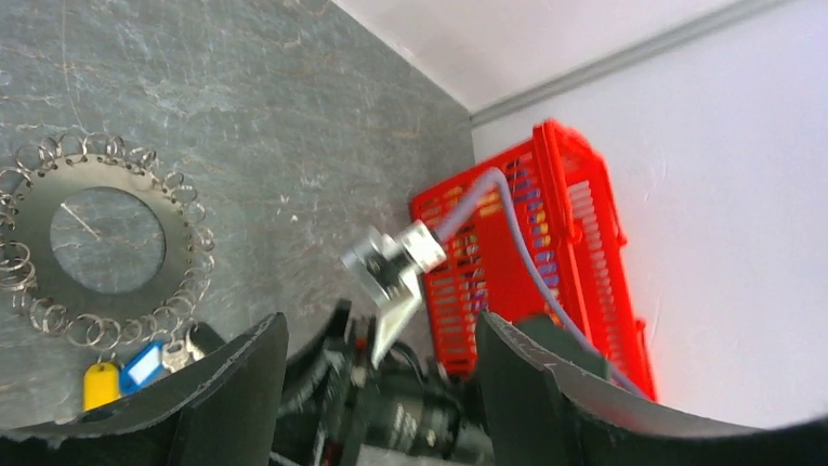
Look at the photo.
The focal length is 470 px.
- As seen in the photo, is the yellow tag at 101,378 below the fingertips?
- yes
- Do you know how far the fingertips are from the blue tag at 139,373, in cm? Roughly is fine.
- about 30 cm
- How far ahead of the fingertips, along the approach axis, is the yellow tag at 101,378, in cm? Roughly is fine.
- about 7 cm
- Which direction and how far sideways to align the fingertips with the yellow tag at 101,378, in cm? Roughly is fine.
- left: 21 cm
